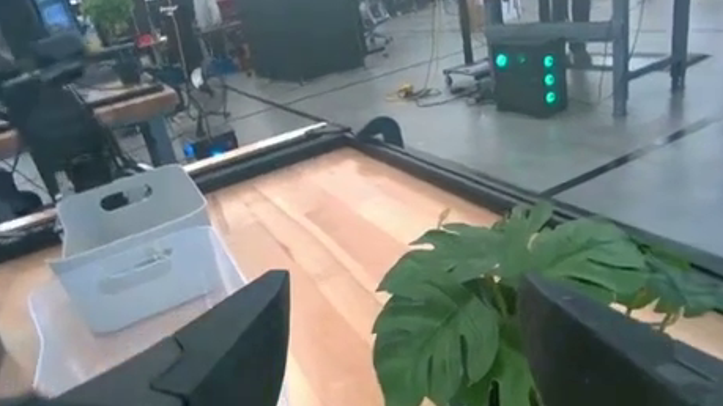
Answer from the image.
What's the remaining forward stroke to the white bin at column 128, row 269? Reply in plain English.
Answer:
The approach-axis offset between the TCP and the white bin at column 128, row 269 is 27.1 cm.
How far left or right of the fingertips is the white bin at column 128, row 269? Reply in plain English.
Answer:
Lining my fingers up with the white bin at column 128, row 269 takes a sideways move of 20.0 cm left.
